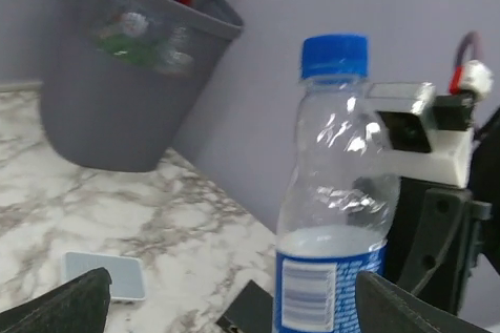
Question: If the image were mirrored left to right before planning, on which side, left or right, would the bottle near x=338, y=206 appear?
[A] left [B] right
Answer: A

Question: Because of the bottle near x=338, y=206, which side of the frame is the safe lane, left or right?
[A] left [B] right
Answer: A

